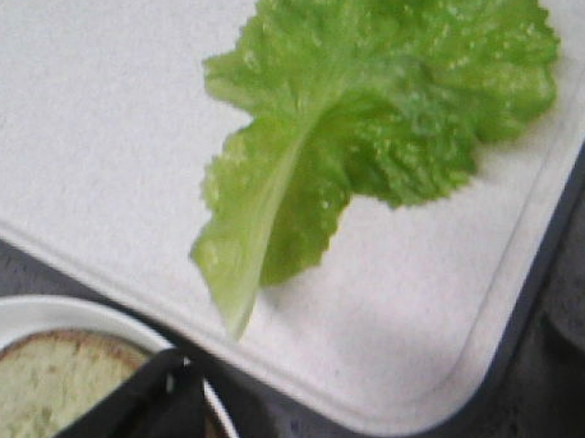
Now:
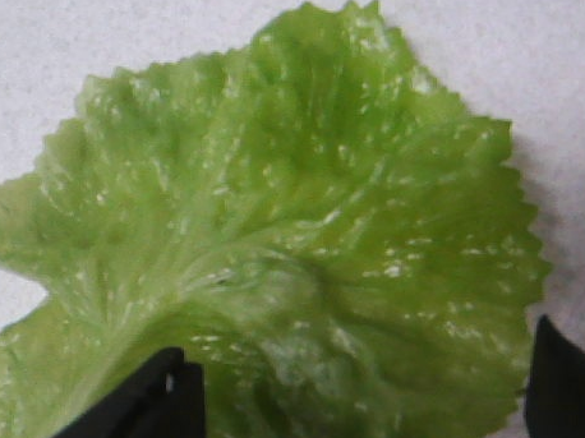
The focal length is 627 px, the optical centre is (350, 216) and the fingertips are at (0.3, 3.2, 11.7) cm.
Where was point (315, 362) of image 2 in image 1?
[424, 102]
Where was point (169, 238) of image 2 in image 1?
[326, 66]
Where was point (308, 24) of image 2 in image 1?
out of view
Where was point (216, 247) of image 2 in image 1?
[356, 63]
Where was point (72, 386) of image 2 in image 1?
[283, 152]
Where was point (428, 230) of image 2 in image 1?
[482, 34]
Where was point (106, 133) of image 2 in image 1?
[277, 22]
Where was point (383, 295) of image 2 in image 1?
[461, 77]
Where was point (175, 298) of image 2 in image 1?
[336, 94]
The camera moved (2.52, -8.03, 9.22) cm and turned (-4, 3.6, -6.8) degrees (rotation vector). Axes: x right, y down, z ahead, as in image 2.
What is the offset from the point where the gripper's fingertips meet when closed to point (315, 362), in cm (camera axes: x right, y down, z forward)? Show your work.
Same point in image 1: (424, 102)
Lens distortion: small
Without the rotation = (424, 102) rotated by (4, -3.6, 6.8) degrees = (401, 64)
Shift in y = 64 − 362 = -298 px
Pixels from centre = 64 − 216 = -152 px
Depth = (focal length × move down − pixels from centre × move ahead) / shift = (627 × (-8.03) − (-152) × 9.22) / (-298) = (-5034.81 − (-1401.44)) / (-298) = -3633.37 / (-298) = 12.2 cm
Right of the camera = (x − centre x) × depth / focal length = (315 − 350) × 12.2 / 627 = -0.7 cm
Down from the camera = (y − centre y) × depth / focal length = (362 − 216) × 12.2 / 627 = 2.8 cm
From the fingertips = (right, down, depth) − fingertips = (-0.7, 2.8, 12.2) − (0.3, 3.2, 11.7) = (-1.0, -0.4, 0.5) cm
Between the fingers? maybe
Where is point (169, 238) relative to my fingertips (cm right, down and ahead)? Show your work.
Same point in image 1: (326, 66)
Lens distortion: small
Without the rotation = (326, 66) rotated by (4, -3.6, 6.8) degrees = (307, 14)
Shift in y = 14 − 238 = -224 px
Pixels from centre = 14 − 216 = -202 px
Depth = (focal length × move down − pixels from centre × move ahead) / shift = (627 × (-8.03) − (-202) × 9.22) / (-224) = (-5034.81 − (-1862.44)) / (-224) = -3172.37 / (-224) = 14.2 cm
Right of the camera = (x − centre x) × depth / focal length = (169 − 350) × 14.2 / 627 = -4.1 cm
Down from the camera = (y − centre y) × depth / focal length = (238 − 216) × 14.2 / 627 = 0.5 cm
From the fingertips = (right, down, depth) − fingertips = (-4.1, 0.5, 14.2) − (0.3, 3.2, 11.7) = (-4.4, -2.7, 2.5) cm
Between the fingers? no
